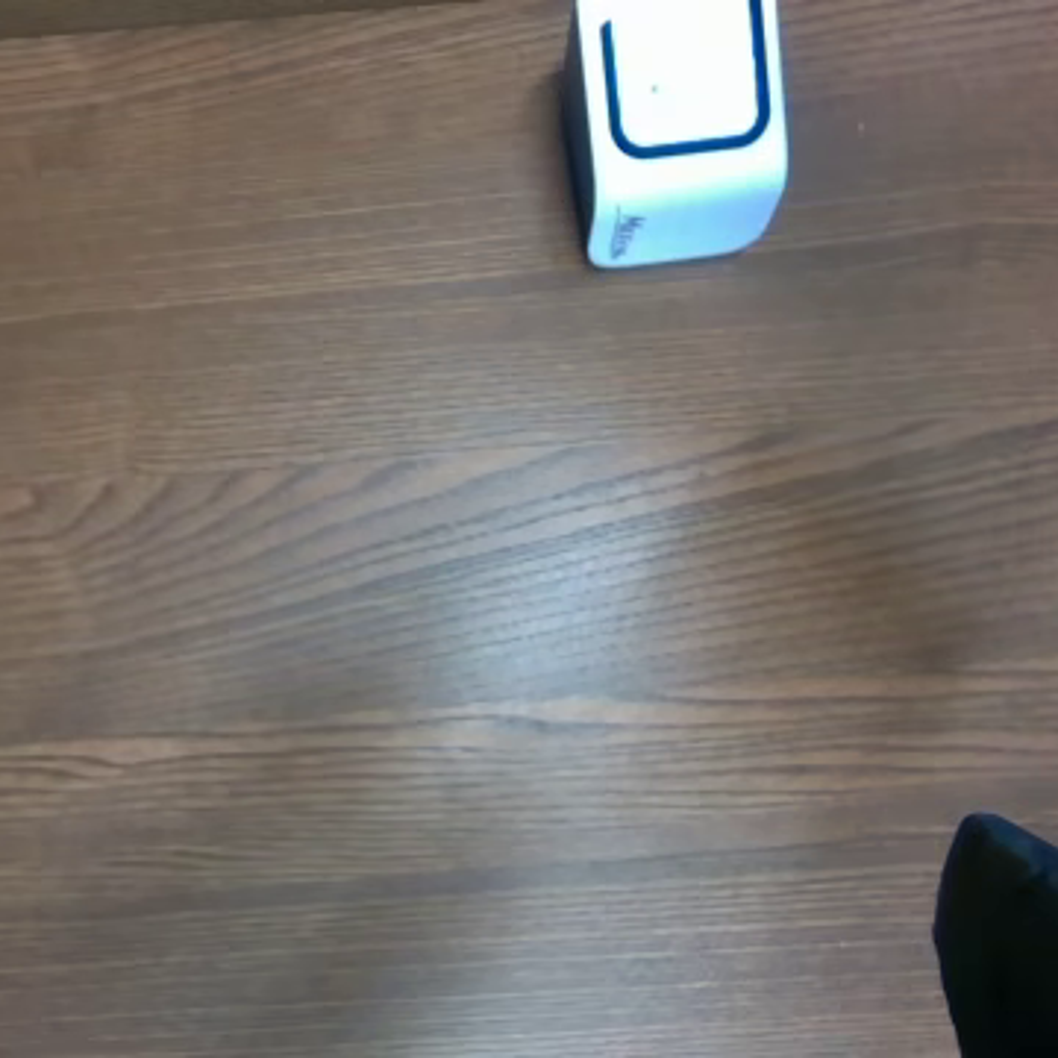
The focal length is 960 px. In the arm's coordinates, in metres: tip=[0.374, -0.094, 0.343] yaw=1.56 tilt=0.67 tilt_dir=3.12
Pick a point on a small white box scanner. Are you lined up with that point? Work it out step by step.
Small white box scanner: pixel (674, 60)
Going straight down, the gripper lands at: (413, 771)
Error right in the image ≈ 0.113 m
Error up in the image ≈ 0.312 m
Image right, in the arm's axes = (cos(yaw), sin(yaw)) = (cos(1.56), sin(1.56)) = (0.011, 1.000)
Image up, in the arm's axes = (-sin(yaw), cos(yaw)) = (-1.000, 0.011)
Move = error right · image right + error up · image up = 0.113 · (0.011, 1.000) + 0.312 · (-1.000, 0.011) = (-0.311, 0.116) m
Goal = tip + move = (0.374, -0.094) + (-0.311, 0.116) = (0.063, 0.022) m
Distance to move = √((-0.311)² + 0.116²) = 0.332 m
Lined up (within 0.02 m)? 0.332 ≥ 0.02, so no
